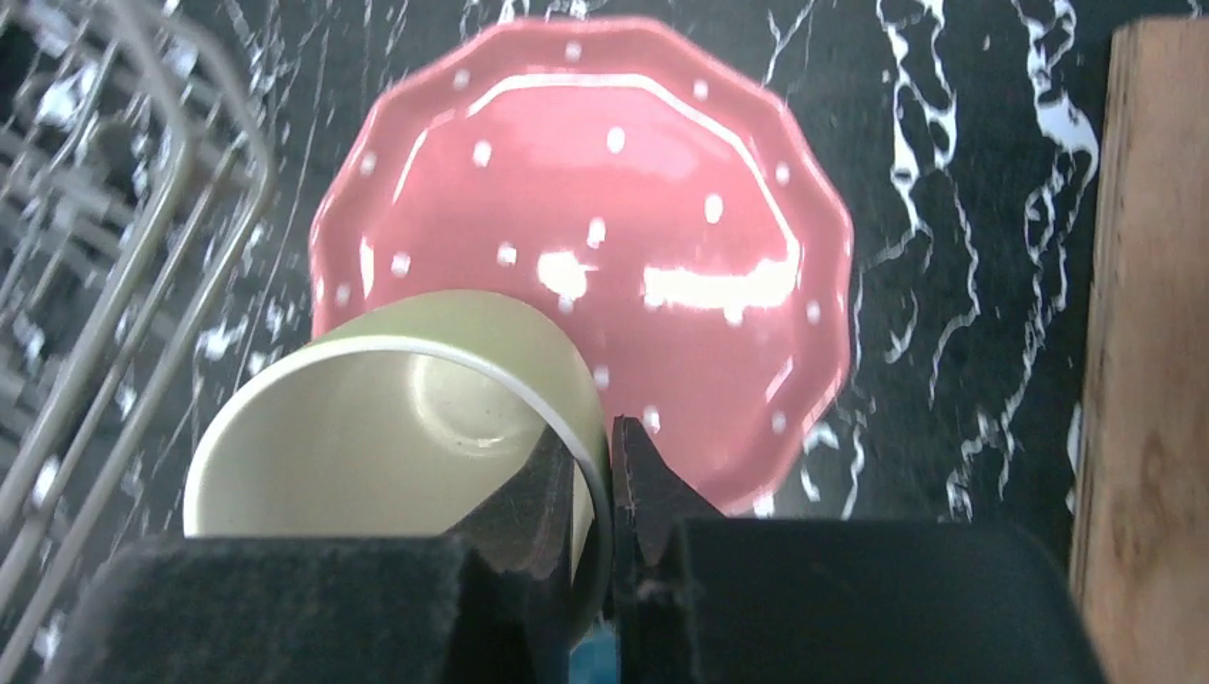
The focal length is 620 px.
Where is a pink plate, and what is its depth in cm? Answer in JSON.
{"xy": [580, 177], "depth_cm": 22.9}
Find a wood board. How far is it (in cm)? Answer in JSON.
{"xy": [1139, 559], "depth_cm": 23.9}
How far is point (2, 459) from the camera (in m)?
0.26
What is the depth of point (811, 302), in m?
0.23
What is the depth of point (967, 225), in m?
0.24
